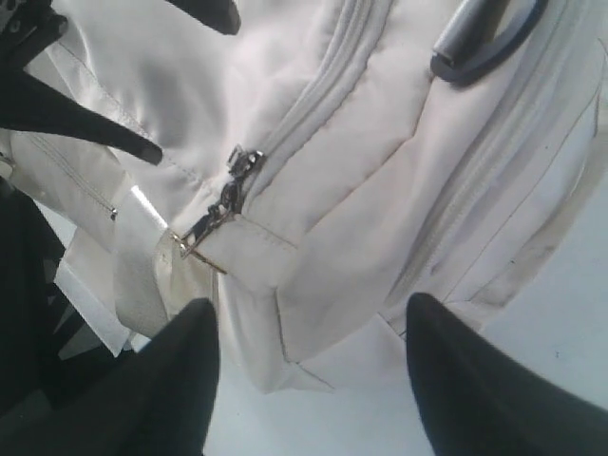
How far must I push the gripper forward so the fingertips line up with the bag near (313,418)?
Depth-wise, along the approach, the bag near (313,418) lies in front of the fingers by 14.3cm.

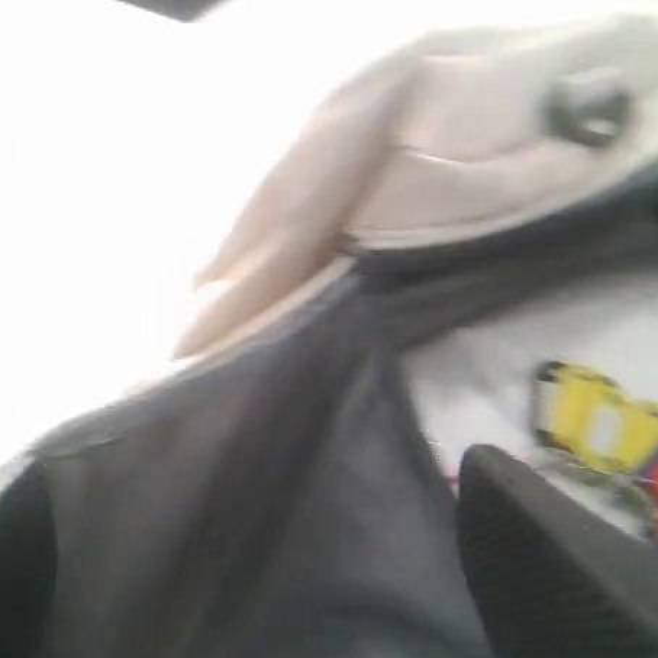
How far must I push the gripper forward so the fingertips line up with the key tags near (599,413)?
Depth-wise, along the approach, the key tags near (599,413) lies in front of the fingers by 21.2cm.

